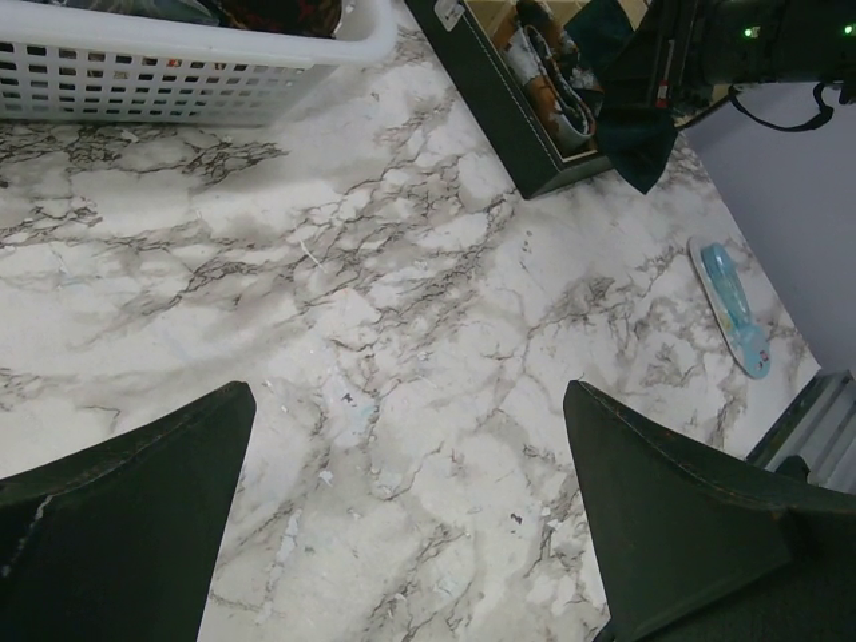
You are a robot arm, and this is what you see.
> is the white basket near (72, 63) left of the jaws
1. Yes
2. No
1
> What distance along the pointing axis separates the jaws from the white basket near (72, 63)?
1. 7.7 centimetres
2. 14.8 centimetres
2
